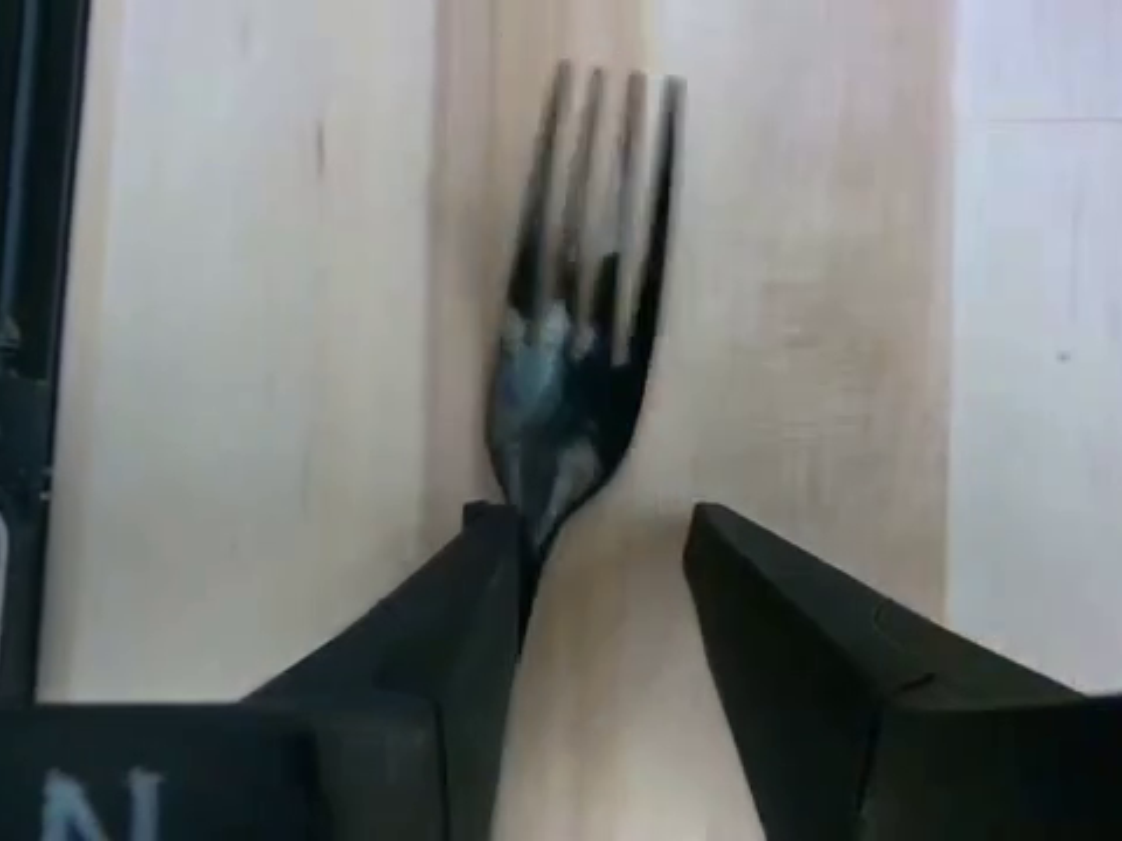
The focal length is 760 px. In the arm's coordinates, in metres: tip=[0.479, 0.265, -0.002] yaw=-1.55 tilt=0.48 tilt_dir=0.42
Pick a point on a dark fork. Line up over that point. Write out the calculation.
Dark fork: pixel (569, 386)
Where the gripper would land: (625, 543)
Gap right in the picture ≈ -0.006 m
Gap up in the picture ≈ 0.021 m
Picture right, in the arm's axes = (cos(yaw), sin(yaw)) = (cos(-1.55), sin(-1.55)) = (0.021, -1.000)
Picture up, in the arm's axes = (-sin(yaw), cos(yaw)) = (1.000, 0.021)
Move = gap right × picture right + gap up × picture up = -0.006 × (0.021, -1.000) + 0.021 × (1.000, 0.021) = (0.021, 0.006) m
Target = tip + move = (0.479, 0.265) + (0.021, 0.006) = (0.500, 0.271) m
Distance to move = √(0.021² + 0.006²) = 0.022 m
Lined up before the move (within 0.02 m)? 0.022 ≥ 0.02, so no
